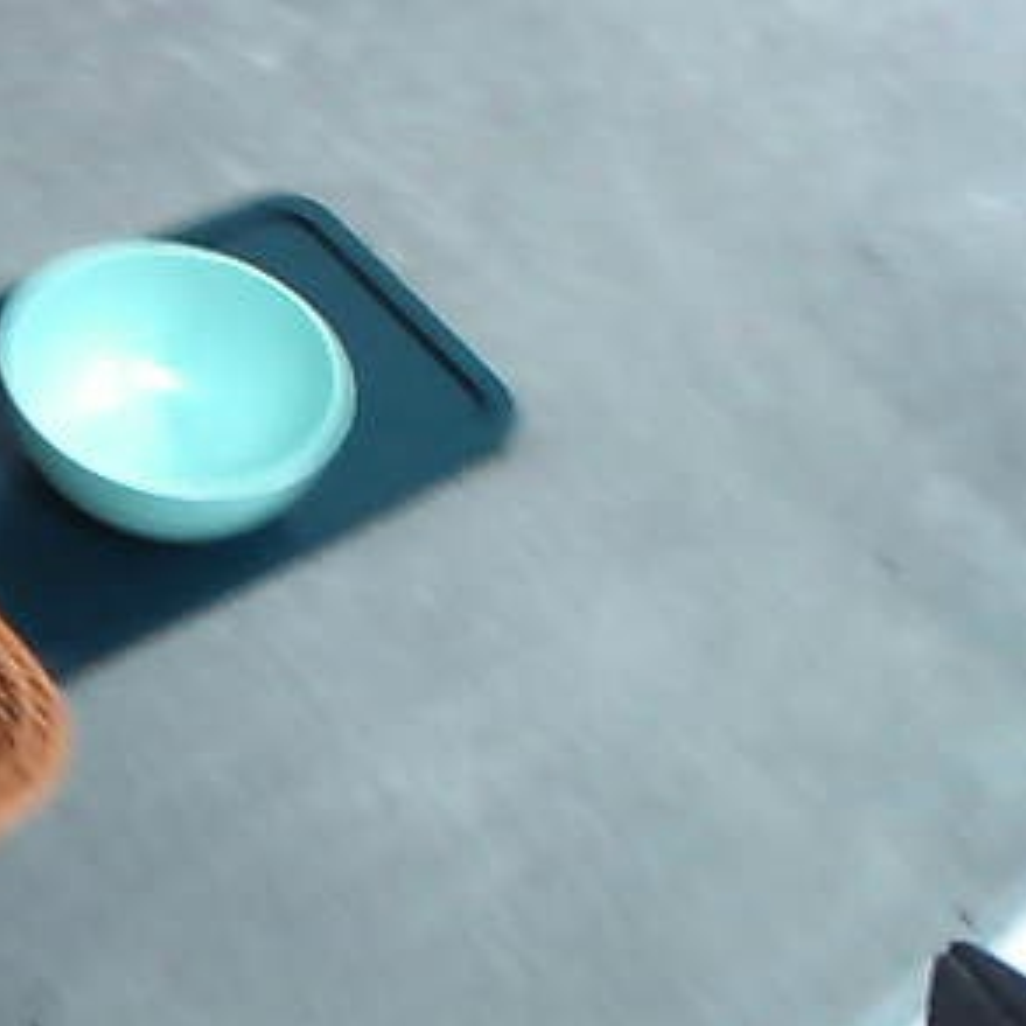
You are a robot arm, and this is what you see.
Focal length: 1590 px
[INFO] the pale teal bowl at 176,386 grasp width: 0.12m
